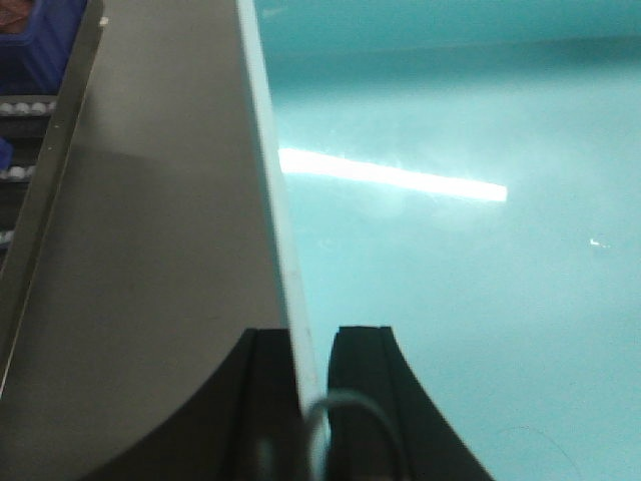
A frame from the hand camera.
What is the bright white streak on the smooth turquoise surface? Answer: A reflection of a light
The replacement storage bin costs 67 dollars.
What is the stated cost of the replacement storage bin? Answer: The stated cost of the replacement storage bin is 67 dollars.
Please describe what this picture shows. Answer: The picture shows a close view into a smooth, light-coloured bin beside a grey surface, with dark gripper fingers at the bottom edge and part of a crate in the upper left corner.
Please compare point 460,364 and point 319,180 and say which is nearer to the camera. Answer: Point 460,364
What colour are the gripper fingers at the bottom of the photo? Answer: The gripper fingers are black.
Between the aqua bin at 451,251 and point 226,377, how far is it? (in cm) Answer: 14.8 cm
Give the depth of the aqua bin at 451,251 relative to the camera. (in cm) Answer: 21.6 cm
